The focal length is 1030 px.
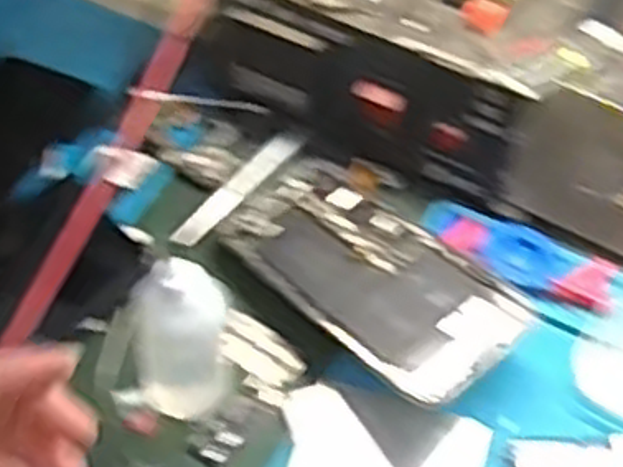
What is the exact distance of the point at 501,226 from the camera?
496 millimetres

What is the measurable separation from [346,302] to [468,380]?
0.217 ft

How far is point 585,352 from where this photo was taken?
17.41 inches

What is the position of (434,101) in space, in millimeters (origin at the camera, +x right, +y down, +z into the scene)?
(59, -63, 492)

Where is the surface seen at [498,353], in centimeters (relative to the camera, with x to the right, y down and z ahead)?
(7.6, 4.9, 42.3)

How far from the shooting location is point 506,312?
43.9cm

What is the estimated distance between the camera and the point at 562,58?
1.466ft

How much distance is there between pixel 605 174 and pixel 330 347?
150 mm

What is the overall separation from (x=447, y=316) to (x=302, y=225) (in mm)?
86

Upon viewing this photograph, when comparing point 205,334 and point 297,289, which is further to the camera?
point 297,289

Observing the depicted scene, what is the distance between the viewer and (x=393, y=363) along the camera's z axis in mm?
432

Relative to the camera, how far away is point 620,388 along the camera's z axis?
438 mm

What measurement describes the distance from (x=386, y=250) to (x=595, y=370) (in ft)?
0.34

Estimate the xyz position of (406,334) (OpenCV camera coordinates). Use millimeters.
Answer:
(40, 42, 438)

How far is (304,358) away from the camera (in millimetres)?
458

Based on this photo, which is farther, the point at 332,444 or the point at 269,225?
the point at 269,225

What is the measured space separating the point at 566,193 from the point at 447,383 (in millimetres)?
126

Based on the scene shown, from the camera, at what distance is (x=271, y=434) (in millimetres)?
430

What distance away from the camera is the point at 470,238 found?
0.49 metres

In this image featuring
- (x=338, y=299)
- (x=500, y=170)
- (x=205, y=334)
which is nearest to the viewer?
(x=205, y=334)

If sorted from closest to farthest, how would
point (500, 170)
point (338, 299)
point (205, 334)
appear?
point (205, 334) < point (338, 299) < point (500, 170)

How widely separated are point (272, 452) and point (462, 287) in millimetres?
106

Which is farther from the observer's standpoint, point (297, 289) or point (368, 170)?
point (368, 170)
